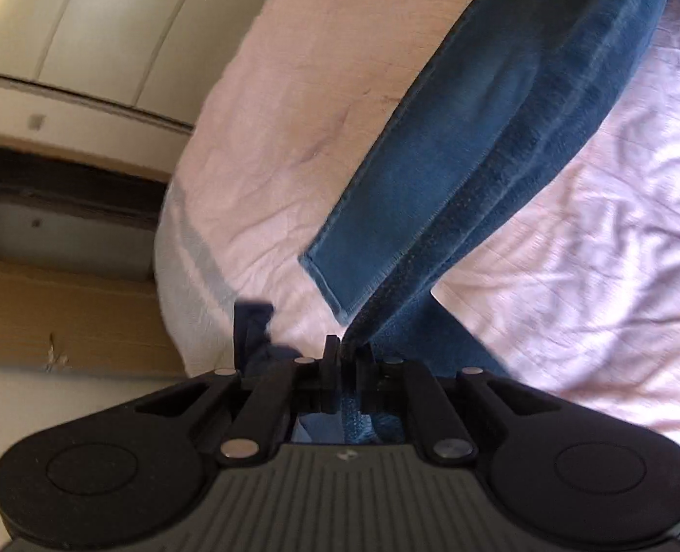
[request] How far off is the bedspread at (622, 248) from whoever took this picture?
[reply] approx. 10.7 inches
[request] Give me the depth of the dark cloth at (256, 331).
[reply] approx. 25.8 inches
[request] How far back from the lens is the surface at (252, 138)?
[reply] approx. 32.0 inches
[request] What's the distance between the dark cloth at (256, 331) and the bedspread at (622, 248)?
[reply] approx. 23.0 inches
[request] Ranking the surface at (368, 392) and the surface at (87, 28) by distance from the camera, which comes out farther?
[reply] the surface at (87, 28)
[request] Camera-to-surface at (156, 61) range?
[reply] approx. 64.7 inches
